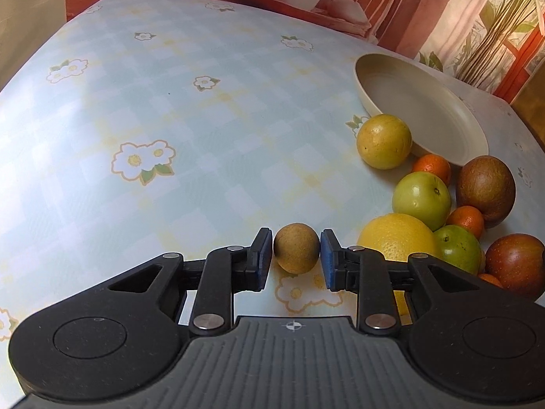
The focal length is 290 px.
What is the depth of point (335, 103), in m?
0.296
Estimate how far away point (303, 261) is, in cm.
14.5
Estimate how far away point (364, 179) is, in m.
0.240
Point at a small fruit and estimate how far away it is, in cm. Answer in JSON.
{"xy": [296, 248], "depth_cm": 14.4}
